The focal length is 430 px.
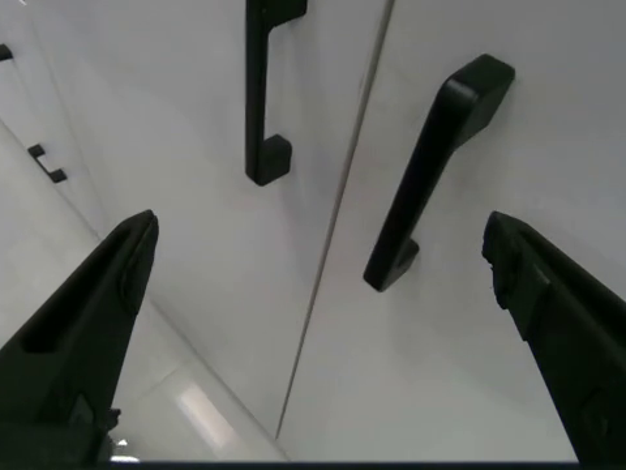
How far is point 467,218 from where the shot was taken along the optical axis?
0.485 feet

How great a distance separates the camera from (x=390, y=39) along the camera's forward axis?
0.436ft

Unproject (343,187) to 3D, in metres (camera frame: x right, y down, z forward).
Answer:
(0.013, -0.021, 0.188)

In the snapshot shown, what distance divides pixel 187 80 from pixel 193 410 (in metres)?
0.59

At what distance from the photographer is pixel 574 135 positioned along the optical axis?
0.354ft

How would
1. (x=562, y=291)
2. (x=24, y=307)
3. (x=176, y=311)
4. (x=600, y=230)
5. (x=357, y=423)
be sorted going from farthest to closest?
(x=24, y=307), (x=176, y=311), (x=357, y=423), (x=600, y=230), (x=562, y=291)

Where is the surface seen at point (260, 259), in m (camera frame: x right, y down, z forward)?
(-0.038, 0.017, 0.291)

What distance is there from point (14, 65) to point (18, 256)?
1.401 ft

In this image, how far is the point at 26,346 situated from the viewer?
0.07 metres

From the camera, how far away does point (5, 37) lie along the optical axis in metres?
0.52

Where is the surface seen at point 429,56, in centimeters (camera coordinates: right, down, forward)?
(3.4, -5.3, 12.7)

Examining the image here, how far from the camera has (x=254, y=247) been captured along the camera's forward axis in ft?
0.95

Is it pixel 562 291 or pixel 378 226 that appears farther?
pixel 378 226

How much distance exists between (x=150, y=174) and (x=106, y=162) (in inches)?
5.71

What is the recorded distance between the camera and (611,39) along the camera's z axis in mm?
93

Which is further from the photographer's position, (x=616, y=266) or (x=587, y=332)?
(x=616, y=266)

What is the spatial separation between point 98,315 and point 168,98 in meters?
0.22

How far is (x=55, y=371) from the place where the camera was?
0.07m

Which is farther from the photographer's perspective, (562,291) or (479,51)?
(479,51)

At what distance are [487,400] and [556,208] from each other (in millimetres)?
104

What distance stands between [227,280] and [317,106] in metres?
0.23

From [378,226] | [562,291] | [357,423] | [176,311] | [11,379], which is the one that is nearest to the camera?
[11,379]

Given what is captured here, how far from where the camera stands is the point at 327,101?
0.17 m
